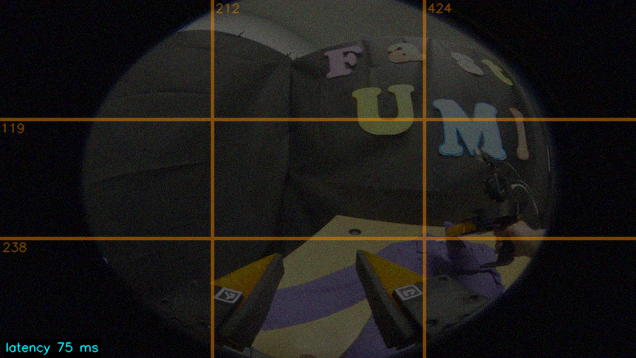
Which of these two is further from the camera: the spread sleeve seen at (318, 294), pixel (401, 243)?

Pixel (401, 243) is the more distant one.

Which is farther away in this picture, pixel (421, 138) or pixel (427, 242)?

Looks like pixel (421, 138).

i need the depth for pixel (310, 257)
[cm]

Its depth is about 46.3 cm.

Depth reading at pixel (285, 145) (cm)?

Its depth is about 118.8 cm.

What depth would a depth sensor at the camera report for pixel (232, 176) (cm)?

It's about 81.8 cm away.

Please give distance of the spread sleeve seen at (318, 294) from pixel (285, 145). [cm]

112.5 cm or so.

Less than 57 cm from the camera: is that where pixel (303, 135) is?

No

